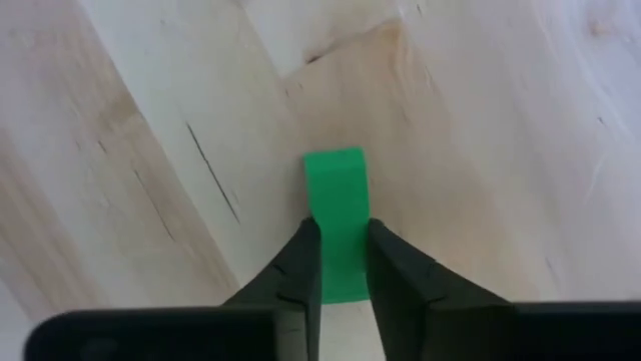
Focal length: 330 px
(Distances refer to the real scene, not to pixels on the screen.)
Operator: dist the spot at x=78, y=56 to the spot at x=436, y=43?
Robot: 9.8 cm
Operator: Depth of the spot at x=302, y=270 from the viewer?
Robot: 7.0 cm
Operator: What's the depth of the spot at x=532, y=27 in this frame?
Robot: 8.8 cm
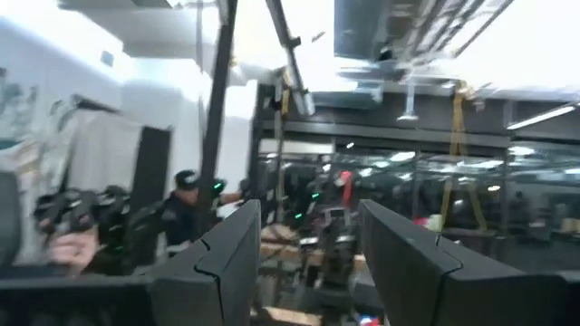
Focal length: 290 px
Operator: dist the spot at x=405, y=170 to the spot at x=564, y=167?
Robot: 200.5 cm
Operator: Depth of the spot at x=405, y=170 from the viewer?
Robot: 422.8 cm
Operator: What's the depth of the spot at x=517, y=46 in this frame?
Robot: 293.3 cm
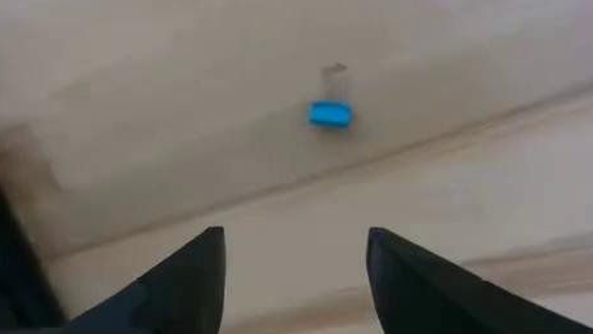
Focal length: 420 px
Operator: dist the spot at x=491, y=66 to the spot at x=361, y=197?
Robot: 7.2 cm
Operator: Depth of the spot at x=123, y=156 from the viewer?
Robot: 19.2 cm
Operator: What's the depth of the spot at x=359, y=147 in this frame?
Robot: 17.9 cm
